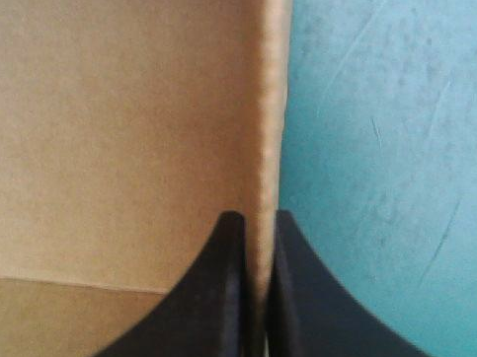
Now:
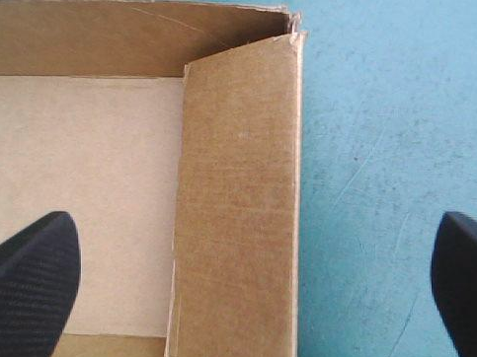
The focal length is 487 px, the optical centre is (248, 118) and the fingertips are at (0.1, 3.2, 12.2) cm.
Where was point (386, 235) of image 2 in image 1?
[415, 114]
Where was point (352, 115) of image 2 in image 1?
out of view
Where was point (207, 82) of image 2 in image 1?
out of view
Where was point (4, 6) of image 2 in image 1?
out of view
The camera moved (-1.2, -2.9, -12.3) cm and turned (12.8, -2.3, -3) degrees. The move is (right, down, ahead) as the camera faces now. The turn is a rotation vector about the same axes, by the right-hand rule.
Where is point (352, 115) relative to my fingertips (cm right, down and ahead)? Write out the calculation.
Match in image 1: out of view, so can't triangulate
Depth ≈ 33.7 cm
Right of the camera = (x − centre x) × depth ÷ focal length = (352 − 248) × 33.7 ÷ 487 = 7.2 cm
Down from the camera = (y − centre y) × depth ÷ focal length = (115 − 118) × 33.7 ÷ 487 = -0.2 cm
From the fingertips = (right, down, depth) − fingertips = (7.2, -0.2, 33.7) − (0.1, 3.2, 12.2) = (7.1, -3.4, 21.5) cm
Would closing now pinch that exact spot? no
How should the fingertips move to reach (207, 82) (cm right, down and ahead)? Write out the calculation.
Match in image 1: out of view, so can't triangulate
Depth ≈ 29.0 cm
Right of the camera = (x − centre x) × depth ÷ focal length = (207 − 248) × 29.0 ÷ 487 = -2.4 cm
Down from the camera = (y − centre y) × depth ÷ focal length = (82 − 118) × 29.0 ÷ 487 = -2.1 cm
From the fingertips = (right, down, depth) − fingertips = (-2.4, -2.1, 29.0) − (0.1, 3.2, 12.2) = (-2.5, -5.3, 16.8) cm
Would closing now pinch that exact spot? no
